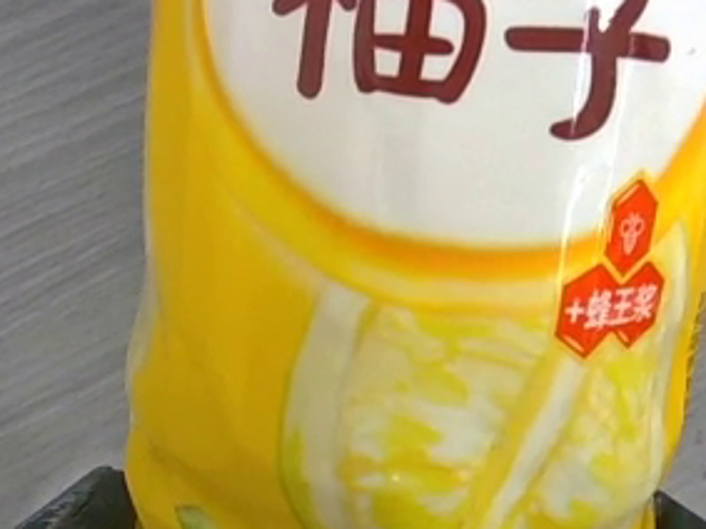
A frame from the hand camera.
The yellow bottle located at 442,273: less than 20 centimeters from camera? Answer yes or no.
yes
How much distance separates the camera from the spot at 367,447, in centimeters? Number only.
9.2
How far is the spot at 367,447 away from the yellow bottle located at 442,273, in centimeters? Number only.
1.8
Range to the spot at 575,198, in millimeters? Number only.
90
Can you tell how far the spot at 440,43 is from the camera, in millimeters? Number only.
88
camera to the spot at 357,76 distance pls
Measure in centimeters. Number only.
9.0
